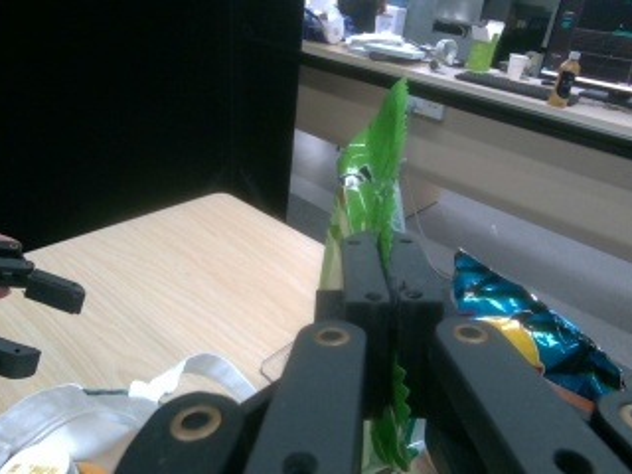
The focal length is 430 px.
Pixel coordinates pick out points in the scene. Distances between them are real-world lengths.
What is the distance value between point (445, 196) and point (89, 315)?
2.158m

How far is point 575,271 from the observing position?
1894 mm

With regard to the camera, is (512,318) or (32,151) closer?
(512,318)

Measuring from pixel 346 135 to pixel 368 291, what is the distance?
1.923 meters

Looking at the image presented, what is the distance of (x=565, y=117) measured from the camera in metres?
0.985

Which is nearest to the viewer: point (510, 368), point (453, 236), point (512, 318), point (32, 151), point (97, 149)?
point (510, 368)

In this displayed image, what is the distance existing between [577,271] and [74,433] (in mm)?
2088

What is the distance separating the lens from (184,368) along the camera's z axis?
1.146ft

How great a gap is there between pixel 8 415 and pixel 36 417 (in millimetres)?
17

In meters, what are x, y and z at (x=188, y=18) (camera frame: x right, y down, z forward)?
(-0.414, -0.713, 1.421)

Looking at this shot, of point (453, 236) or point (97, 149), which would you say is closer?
point (97, 149)

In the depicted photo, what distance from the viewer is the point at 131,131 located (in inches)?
54.83

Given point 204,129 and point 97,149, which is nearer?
point 97,149

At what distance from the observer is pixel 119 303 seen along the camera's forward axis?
546mm

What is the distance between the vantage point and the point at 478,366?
6.1 centimetres

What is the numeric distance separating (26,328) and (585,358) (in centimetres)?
54.9

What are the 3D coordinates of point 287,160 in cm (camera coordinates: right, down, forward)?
(-10.6, -28.6, 163.0)

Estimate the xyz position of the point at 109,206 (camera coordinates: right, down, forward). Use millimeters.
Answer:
(-669, -100, 1430)

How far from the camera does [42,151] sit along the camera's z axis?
120.2 centimetres

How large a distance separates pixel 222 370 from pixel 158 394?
0.110m

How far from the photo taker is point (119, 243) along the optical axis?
25.81 inches

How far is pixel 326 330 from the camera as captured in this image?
71 mm

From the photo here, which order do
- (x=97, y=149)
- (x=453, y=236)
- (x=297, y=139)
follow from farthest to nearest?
(x=297, y=139), (x=453, y=236), (x=97, y=149)
